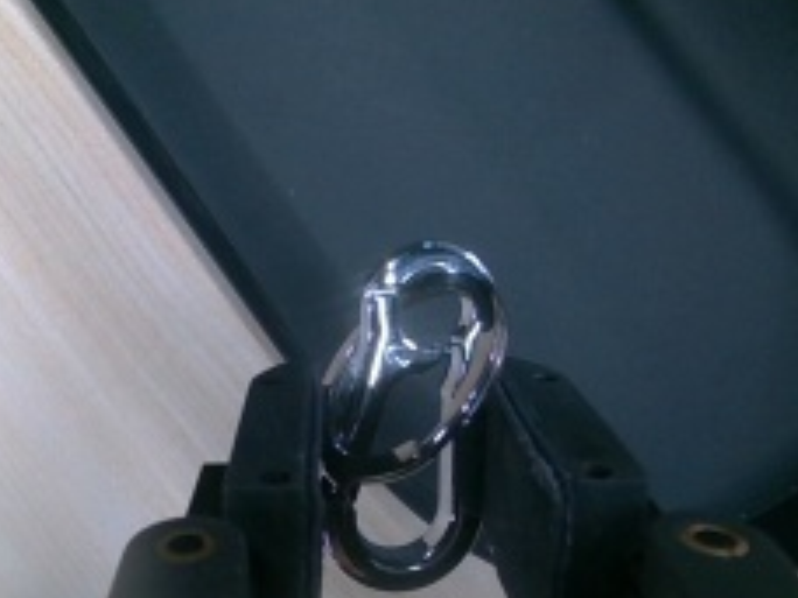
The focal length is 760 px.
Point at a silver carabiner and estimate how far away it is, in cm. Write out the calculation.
Position in the image: (432, 271)
Edges: (382, 585), (433, 242)
Apparent size = sqrt((433 - 382)^2 + (585 - 242)^2) = 347 px
Real size: about 5.0 cm
Depth = focal length * real size / apparent size = 760 * 5.0 / 347 = 11.0 cm
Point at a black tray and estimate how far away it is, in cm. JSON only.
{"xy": [729, 148], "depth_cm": 17.7}
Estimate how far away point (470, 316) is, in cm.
10.4
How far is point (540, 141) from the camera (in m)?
0.178
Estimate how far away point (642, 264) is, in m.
0.180
